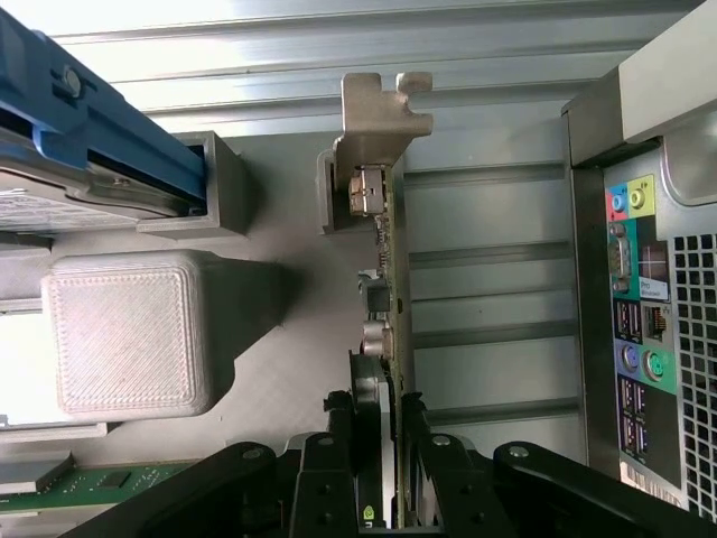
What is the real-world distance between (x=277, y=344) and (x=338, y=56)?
5.70 inches

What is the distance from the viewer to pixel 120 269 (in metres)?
0.072

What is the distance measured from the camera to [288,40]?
0.216 meters

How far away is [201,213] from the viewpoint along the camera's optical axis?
17.7cm

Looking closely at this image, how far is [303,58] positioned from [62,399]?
193 millimetres

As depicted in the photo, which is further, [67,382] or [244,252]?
[244,252]

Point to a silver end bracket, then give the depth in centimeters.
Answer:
(375, 112), 8.8 centimeters

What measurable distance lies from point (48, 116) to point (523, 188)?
7.73 inches

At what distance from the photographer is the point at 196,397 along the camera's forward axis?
0.074 metres

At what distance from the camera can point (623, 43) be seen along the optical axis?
218 millimetres

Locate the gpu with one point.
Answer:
(389, 281)

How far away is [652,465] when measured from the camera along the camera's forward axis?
185 mm

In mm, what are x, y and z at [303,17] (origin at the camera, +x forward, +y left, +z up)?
(216, 27, 127)

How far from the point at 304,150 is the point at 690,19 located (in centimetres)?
15.1

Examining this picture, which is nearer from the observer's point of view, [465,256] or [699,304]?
[699,304]

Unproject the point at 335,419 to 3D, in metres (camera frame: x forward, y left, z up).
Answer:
(0.124, 0.006, -0.041)

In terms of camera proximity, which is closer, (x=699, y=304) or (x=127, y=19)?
(x=699, y=304)

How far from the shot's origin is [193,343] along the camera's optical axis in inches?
2.88

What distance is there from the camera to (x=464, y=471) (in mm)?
87
